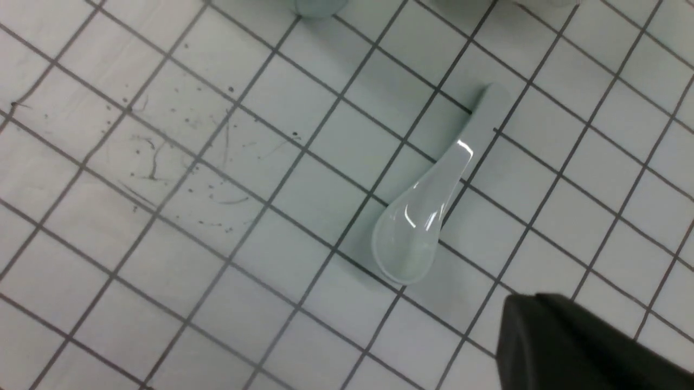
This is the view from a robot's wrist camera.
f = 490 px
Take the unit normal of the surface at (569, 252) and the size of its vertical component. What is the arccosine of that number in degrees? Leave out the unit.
0
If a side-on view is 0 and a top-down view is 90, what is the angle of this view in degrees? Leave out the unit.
79
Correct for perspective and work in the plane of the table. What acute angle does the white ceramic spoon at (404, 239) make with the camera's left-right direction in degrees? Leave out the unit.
61
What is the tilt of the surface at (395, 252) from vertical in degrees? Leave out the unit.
85
